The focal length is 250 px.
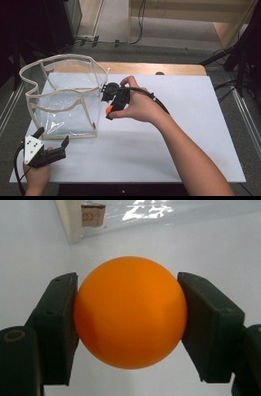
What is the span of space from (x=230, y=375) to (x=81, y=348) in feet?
0.544

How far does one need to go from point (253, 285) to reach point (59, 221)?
0.191 metres

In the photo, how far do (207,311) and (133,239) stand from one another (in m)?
0.164

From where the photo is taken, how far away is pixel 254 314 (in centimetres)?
23.9

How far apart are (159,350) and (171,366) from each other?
15.4cm

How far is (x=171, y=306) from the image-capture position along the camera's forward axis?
3.56 inches

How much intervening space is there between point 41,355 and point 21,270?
17.2 centimetres

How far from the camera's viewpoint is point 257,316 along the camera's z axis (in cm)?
23.9

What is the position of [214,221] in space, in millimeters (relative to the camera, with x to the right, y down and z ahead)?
(77, -71, 238)

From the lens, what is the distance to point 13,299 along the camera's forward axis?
0.226 meters

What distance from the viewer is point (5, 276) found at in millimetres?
225

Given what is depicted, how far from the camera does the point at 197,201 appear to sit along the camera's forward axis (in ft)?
0.777

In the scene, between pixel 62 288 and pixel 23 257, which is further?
pixel 23 257

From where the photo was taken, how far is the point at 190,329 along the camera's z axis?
0.095 m

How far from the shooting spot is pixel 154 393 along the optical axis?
0.766 feet

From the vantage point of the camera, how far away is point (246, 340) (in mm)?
76

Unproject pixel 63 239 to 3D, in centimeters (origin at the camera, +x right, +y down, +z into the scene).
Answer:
(-6.3, -5.5, 22.9)

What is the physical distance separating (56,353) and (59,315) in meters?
0.013

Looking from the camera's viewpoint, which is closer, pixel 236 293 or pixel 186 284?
pixel 186 284

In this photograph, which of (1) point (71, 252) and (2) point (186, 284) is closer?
(2) point (186, 284)

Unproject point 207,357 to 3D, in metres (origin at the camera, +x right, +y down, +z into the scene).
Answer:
(0.025, 0.019, 0.083)
